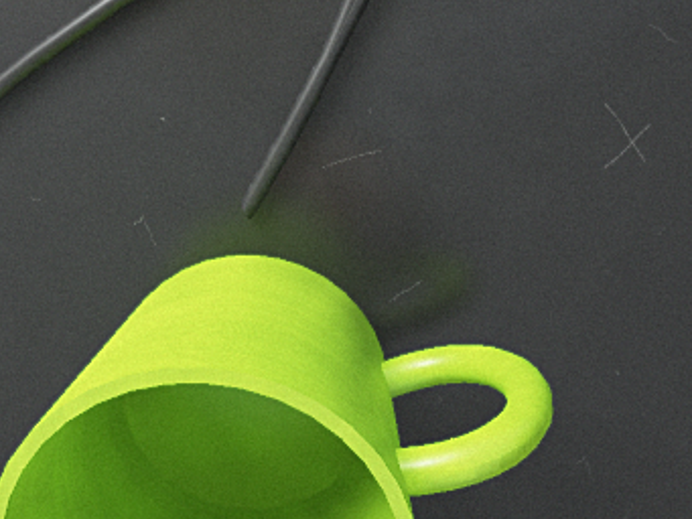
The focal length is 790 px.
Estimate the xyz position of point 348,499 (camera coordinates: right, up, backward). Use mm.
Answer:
(1, -69, -226)

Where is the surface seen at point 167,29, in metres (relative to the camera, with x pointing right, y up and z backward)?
(-0.049, 0.063, -0.218)

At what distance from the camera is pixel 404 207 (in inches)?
9.06

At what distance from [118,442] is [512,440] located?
12.2 cm

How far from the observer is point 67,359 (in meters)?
0.24

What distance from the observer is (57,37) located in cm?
21.3

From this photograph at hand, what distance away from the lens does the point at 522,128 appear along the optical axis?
226mm

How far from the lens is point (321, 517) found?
0.23 m

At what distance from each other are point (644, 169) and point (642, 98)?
0.064 ft

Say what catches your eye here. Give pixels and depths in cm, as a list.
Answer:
- mug (236, 477): 24.4 cm

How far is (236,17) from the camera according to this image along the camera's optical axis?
218 mm

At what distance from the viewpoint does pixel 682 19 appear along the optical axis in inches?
8.67

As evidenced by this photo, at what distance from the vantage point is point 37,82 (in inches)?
8.69
